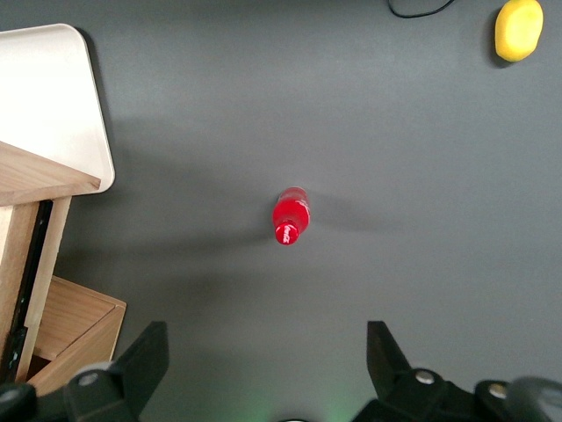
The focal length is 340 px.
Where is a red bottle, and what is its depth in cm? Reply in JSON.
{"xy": [290, 216], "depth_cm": 41.9}
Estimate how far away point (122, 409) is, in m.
0.08
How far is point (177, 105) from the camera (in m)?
0.55
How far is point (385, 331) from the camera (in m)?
0.12
